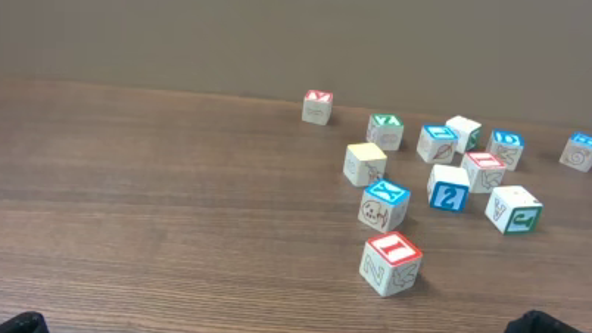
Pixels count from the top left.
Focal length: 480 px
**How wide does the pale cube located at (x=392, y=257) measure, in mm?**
46 mm.

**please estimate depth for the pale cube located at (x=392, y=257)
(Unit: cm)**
33.0 cm.

